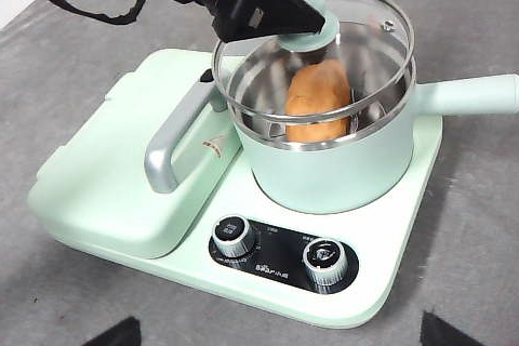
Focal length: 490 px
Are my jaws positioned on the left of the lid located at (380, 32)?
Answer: yes
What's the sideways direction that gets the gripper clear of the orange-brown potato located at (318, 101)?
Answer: left
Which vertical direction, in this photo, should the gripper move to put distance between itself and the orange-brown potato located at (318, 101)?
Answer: down
